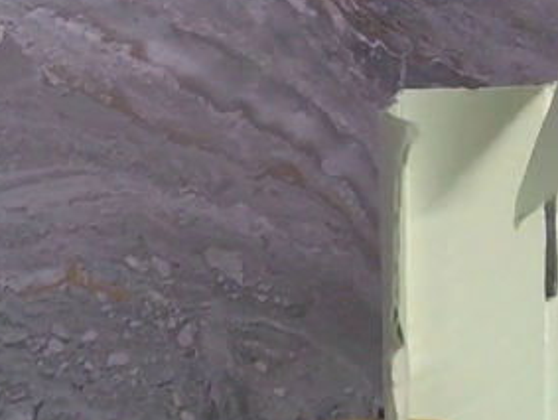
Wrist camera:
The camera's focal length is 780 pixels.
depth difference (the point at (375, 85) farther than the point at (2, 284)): 76 millimeters
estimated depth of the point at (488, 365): 111 millimeters
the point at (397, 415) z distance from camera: 71 millimeters
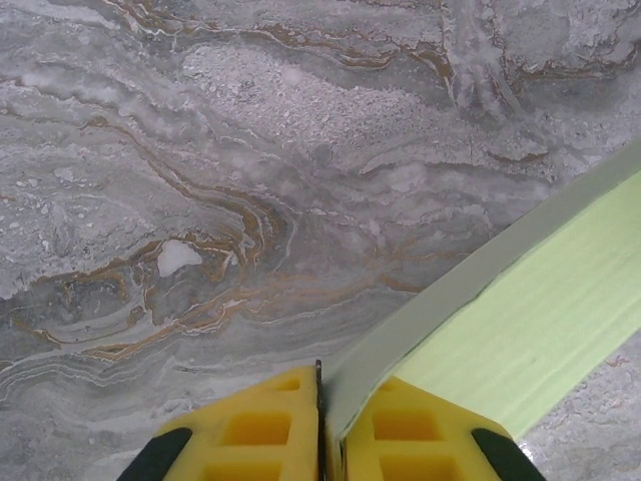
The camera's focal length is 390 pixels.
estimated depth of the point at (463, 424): 63 millimeters
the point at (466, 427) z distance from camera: 62 millimeters
